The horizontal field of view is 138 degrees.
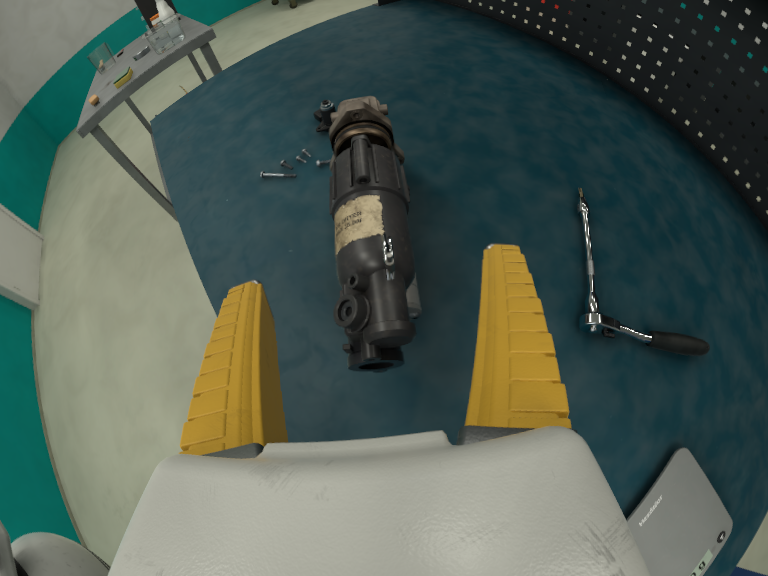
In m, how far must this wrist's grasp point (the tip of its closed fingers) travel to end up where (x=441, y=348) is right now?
0.170

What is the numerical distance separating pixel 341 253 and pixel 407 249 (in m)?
0.043

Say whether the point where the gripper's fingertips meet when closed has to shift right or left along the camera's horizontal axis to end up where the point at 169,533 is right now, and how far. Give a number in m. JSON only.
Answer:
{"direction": "left", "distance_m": 0.029}

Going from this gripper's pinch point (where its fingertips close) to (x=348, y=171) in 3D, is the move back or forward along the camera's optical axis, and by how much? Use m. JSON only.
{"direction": "forward", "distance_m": 0.055}

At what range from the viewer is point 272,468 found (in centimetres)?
4.6

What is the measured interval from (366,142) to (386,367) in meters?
0.167

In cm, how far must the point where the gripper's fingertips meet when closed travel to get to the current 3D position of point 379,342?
3.7

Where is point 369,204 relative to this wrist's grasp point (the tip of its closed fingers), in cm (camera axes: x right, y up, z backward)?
(-0.4, 5.4, -3.9)

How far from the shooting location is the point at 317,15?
2486 mm

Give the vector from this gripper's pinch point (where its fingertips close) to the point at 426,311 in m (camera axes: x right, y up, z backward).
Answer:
(0.050, -0.026, -0.161)

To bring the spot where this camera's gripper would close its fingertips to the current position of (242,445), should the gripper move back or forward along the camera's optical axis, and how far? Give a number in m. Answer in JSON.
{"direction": "back", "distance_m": 0.107}

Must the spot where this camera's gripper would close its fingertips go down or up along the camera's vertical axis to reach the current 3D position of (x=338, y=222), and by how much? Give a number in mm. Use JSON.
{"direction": "up", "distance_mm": 44}

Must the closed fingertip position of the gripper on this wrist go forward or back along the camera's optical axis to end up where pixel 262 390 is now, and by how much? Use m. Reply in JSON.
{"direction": "back", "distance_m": 0.082}

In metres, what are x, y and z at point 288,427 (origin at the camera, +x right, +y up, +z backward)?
(-0.098, -0.144, -0.296)

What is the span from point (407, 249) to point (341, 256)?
43mm

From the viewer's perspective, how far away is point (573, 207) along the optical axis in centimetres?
36.0

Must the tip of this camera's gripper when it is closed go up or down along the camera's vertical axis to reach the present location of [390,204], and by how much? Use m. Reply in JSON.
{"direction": "up", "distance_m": 0.055}

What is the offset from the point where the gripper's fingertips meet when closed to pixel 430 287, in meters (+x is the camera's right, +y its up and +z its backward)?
(0.056, -0.001, -0.170)

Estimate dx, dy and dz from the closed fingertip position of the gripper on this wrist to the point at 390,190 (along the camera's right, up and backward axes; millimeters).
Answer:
(10, 67, -48)

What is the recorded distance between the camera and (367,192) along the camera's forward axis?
0.212 meters
